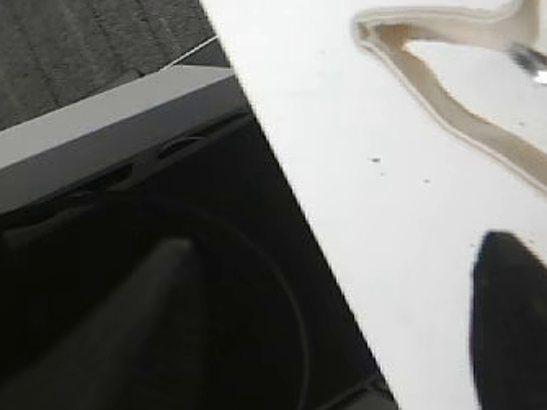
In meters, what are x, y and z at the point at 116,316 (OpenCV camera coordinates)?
(-0.018, 0.013, 0.098)

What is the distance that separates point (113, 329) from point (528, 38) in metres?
0.17

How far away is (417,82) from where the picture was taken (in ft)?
0.80

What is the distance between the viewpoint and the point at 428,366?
0.836ft

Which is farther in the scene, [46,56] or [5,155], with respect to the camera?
[46,56]

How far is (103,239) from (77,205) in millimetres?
29

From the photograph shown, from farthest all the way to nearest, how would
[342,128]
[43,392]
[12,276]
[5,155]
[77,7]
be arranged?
[77,7]
[5,155]
[12,276]
[342,128]
[43,392]

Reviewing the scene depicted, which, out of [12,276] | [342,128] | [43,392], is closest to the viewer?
[43,392]

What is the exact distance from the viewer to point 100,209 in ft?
1.78

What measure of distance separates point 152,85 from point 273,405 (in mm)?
373

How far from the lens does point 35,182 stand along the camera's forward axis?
0.63 meters

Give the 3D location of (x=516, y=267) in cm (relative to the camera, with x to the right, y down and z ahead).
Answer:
(3.2, 0.8, 10.4)

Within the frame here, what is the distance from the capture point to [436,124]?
242 mm

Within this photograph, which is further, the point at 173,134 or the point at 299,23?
the point at 173,134

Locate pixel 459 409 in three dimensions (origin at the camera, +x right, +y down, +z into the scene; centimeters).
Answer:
(5.8, 6.4, 25.3)

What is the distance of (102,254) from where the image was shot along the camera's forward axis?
53.4 cm

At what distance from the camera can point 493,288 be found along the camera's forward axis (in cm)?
10.4

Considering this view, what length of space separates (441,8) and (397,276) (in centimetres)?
8.5

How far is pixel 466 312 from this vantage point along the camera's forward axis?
0.25m

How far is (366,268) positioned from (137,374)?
0.17 meters

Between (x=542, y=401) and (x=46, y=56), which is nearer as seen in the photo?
(x=542, y=401)

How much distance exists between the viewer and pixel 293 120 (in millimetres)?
260

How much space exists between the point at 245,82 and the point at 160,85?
57.1cm
